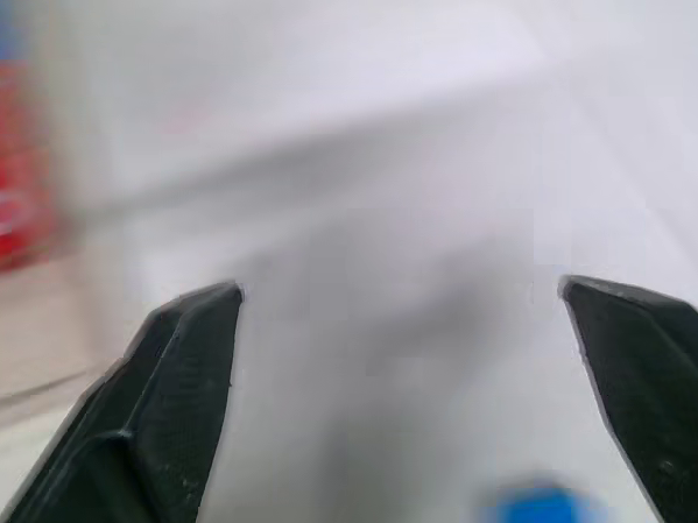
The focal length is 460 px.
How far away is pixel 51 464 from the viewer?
0.05 metres

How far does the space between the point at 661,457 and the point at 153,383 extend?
77 millimetres

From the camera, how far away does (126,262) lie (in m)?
0.14

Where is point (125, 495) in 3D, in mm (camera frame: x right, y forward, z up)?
(-30, 60, -31)

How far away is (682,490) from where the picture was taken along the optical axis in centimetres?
6.7

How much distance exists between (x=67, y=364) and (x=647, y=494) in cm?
13.9

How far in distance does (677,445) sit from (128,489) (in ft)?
0.26

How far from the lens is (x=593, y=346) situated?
0.09 meters

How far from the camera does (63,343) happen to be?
0.423ft

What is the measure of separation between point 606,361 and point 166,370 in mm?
78

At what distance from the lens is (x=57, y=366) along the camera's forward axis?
126 mm

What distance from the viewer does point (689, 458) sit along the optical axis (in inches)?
2.58

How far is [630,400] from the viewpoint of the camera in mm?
78

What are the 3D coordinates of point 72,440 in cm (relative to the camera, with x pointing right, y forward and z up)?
(-3.5, 5.6, -2.2)

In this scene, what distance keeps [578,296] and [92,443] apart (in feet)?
0.30

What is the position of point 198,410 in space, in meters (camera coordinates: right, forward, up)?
(-0.025, 0.074, -0.024)

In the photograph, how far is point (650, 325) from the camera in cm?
7.3
